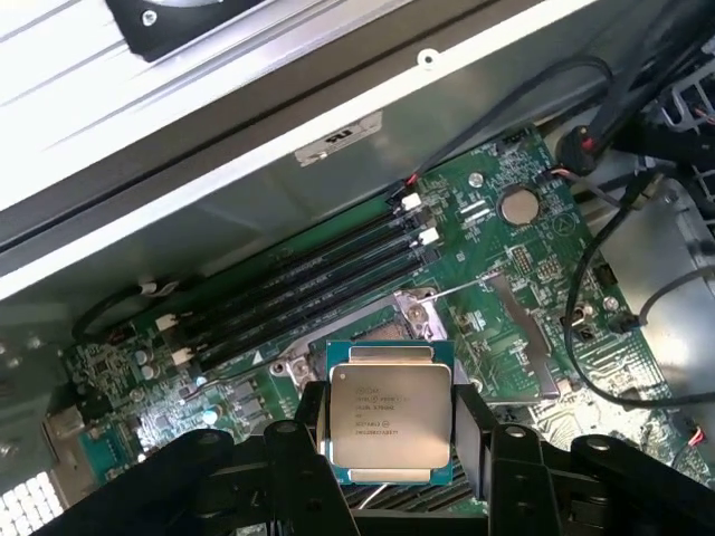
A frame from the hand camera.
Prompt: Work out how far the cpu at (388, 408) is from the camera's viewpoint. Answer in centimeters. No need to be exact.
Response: About 14 cm.

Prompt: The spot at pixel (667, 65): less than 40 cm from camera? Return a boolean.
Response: True

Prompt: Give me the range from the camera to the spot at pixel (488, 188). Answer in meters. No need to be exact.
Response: About 0.25 m.

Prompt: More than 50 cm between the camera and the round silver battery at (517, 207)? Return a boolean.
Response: False

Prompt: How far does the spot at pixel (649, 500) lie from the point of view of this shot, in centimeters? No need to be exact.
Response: About 8 cm.

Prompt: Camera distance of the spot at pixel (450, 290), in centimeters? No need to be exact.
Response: About 25 cm.

